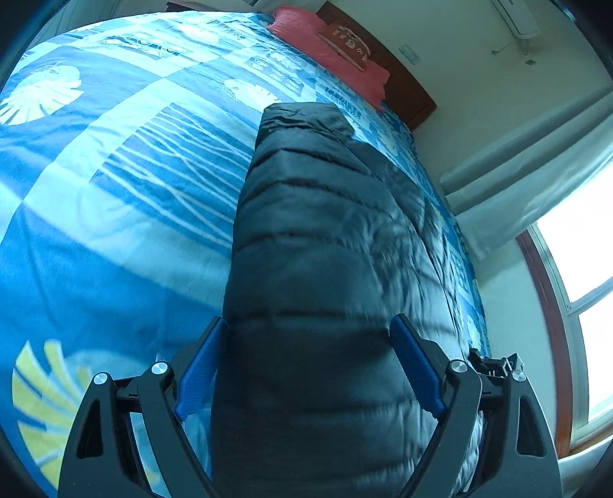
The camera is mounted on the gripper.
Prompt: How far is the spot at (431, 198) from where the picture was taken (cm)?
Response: About 84.6 cm.

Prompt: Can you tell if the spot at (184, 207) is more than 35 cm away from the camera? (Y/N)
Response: N.

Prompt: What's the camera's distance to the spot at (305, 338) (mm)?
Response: About 95 mm.

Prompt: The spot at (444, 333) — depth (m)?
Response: About 0.138 m.

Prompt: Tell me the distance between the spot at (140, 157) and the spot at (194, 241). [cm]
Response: About 8.6 cm.

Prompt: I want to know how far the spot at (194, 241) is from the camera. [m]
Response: About 0.151 m.

